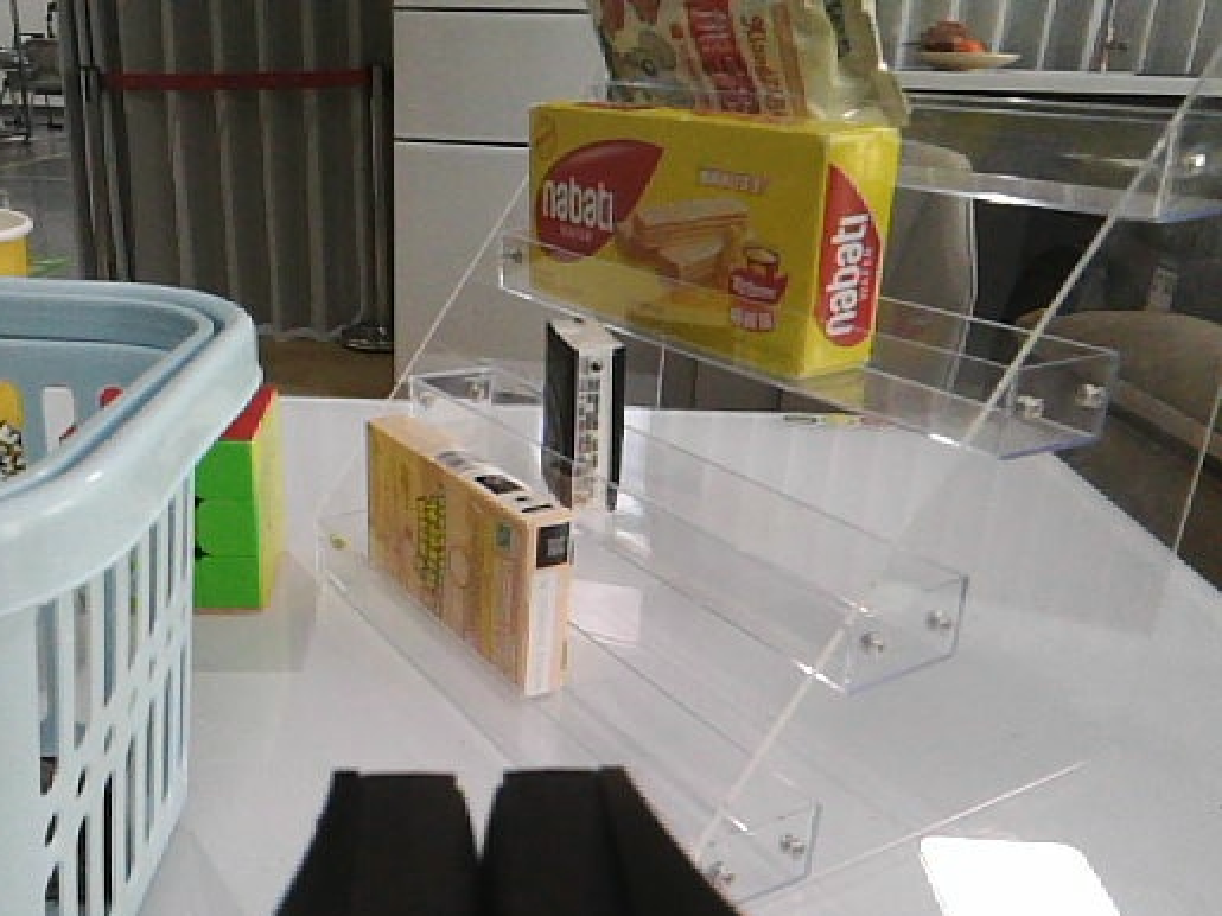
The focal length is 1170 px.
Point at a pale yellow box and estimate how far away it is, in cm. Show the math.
Position in the image: (727, 236)
Edge pixels: (697, 347), (717, 115)
Size in pixels = sqrt((717 - 697)**2 + (347 - 115)**2) = 233 px
True size ~ 9.2 cm
Depth = focal length * true size / size in pixels = 1170 * 9.2 / 233 = 46.2 cm
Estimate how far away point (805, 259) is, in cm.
43.6
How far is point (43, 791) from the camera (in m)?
0.284
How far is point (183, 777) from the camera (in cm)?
41.5
